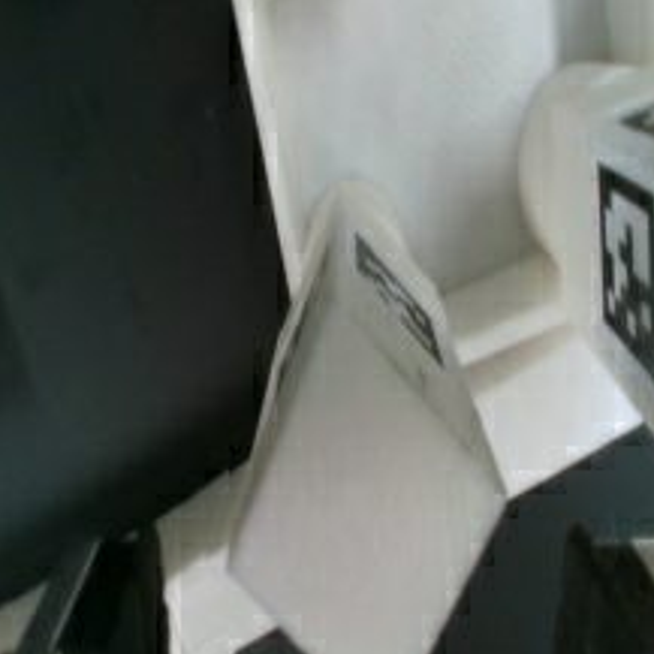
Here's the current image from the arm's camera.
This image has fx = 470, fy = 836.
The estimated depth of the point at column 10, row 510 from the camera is 18 cm.
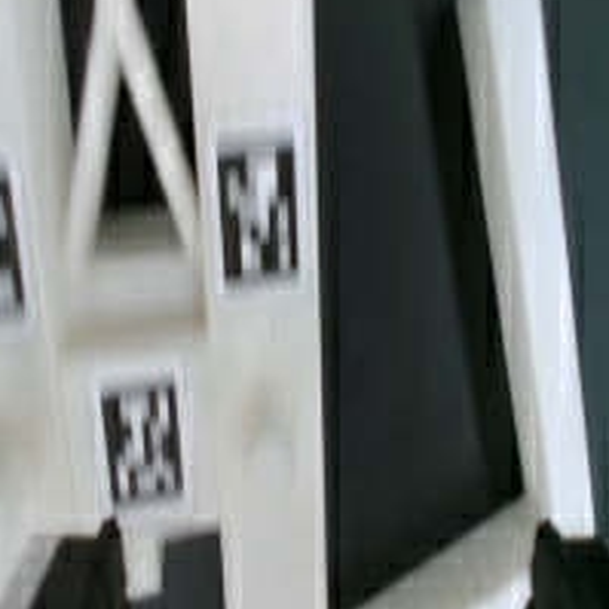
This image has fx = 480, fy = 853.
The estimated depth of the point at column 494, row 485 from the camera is 26 cm.
